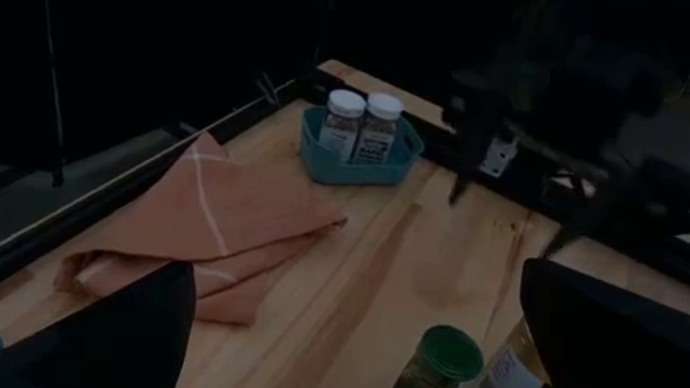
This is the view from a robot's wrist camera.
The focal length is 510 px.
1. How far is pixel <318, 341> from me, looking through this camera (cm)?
~46.9 centimeters
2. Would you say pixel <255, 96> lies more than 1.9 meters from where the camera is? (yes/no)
No
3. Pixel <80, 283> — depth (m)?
~0.418 meters
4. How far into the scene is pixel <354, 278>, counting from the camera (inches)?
~21.3 inches
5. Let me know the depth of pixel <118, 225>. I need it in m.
~0.485 meters
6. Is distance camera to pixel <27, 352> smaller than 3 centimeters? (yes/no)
No
